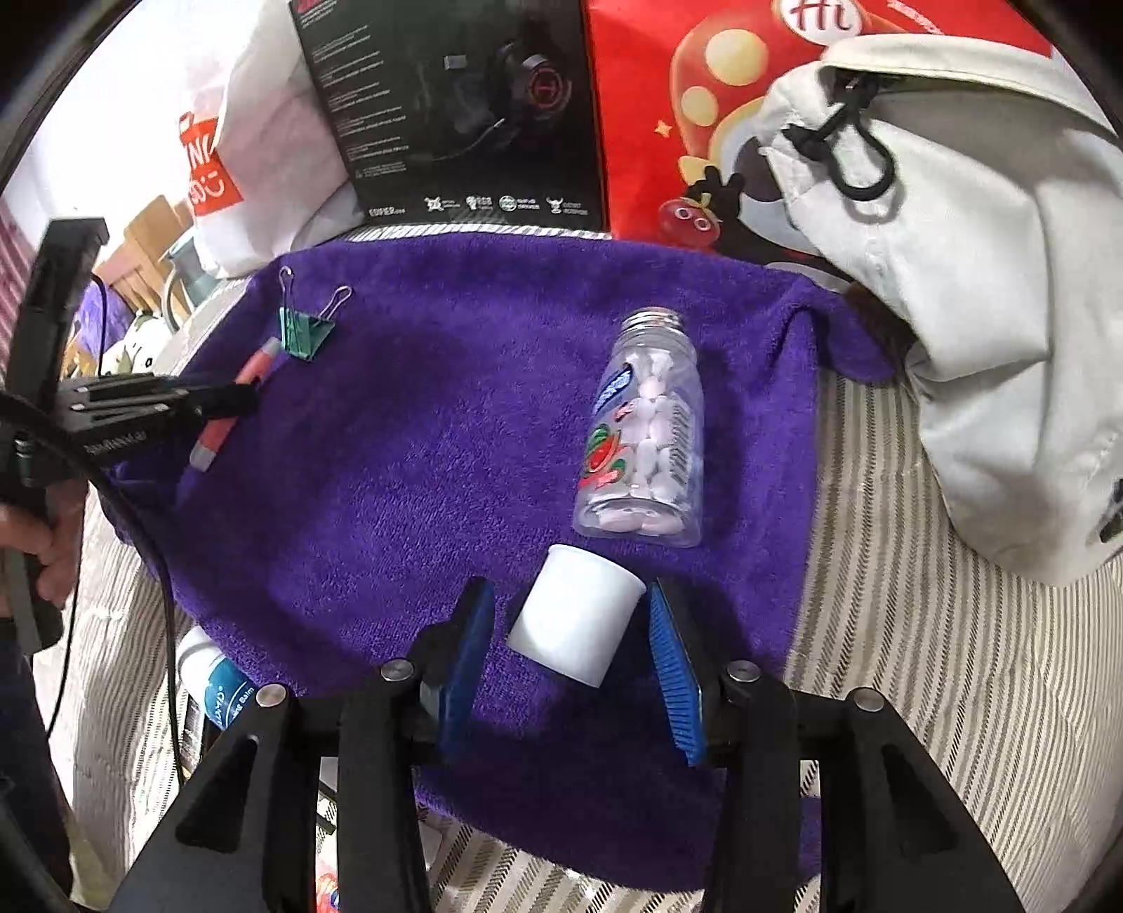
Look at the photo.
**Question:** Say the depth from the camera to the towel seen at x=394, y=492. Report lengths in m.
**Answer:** 0.157 m

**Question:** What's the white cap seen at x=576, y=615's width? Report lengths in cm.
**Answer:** 2.7 cm

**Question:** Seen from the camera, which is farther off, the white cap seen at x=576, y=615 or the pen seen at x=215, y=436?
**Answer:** The pen

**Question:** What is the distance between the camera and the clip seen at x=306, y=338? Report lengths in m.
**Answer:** 0.199 m

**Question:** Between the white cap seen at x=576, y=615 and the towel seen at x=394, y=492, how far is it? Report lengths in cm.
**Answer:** 9.2 cm

